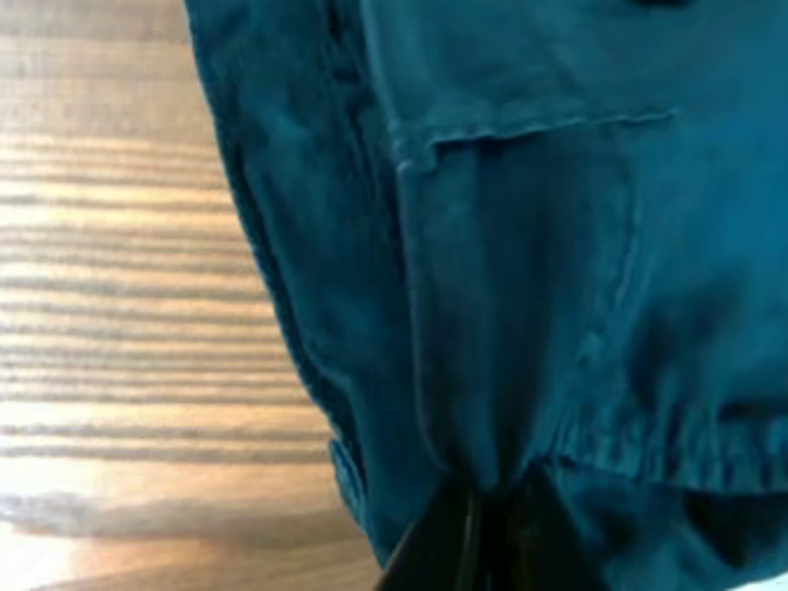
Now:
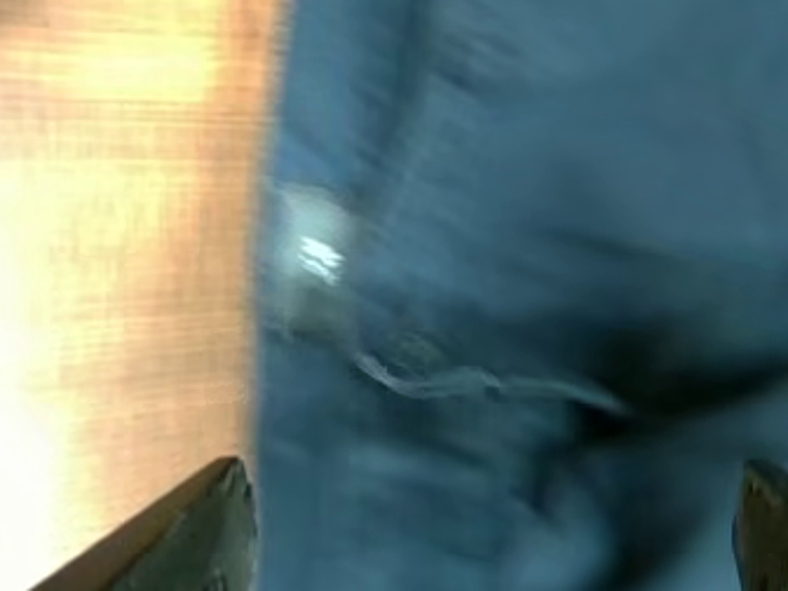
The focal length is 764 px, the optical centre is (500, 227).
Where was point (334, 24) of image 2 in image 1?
out of view
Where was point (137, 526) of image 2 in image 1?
on the gripper
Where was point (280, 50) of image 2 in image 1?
out of view
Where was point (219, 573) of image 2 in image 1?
on the gripper
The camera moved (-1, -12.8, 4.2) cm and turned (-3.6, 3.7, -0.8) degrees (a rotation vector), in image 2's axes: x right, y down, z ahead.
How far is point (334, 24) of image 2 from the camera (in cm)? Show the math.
In image 1: out of view, so can't triangulate
Depth ≈ 23.0 cm
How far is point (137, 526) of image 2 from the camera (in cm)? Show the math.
In image 1: it moves with the camera, so can't triangulate
Depth ≈ 7.4 cm
